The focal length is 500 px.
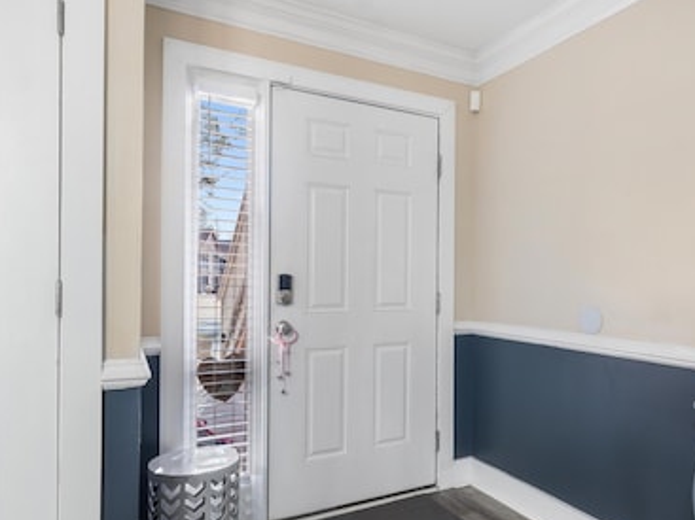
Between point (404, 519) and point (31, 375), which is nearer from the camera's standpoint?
point (31, 375)

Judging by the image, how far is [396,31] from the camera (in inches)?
111

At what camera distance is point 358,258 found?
8.96 ft

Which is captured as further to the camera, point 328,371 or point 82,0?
point 328,371

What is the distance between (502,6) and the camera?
2.50m

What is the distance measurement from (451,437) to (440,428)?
0.36ft

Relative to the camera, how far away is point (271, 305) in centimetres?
254

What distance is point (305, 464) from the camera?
2551 mm

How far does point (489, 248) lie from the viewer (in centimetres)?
290

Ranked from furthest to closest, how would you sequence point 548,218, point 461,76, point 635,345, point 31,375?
1. point 461,76
2. point 548,218
3. point 635,345
4. point 31,375

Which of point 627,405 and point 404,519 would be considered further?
point 404,519

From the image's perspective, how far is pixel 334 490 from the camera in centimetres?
259

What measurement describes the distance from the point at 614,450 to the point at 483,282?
47.7 inches

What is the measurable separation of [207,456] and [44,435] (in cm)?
75

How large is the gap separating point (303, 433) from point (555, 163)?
1.87m

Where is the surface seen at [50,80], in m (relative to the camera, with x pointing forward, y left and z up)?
(1.59, 0.81, 0.49)

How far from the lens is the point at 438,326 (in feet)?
9.49

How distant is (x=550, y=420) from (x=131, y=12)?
2362 millimetres

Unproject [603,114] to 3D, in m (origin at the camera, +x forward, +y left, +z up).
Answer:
(2.19, -1.17, 0.66)

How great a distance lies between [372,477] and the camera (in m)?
2.68

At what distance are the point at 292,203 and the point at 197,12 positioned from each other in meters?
0.94

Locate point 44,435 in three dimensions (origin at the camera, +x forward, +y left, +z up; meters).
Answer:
(1.52, 0.83, -0.50)

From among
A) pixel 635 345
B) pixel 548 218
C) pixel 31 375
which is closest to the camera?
pixel 31 375
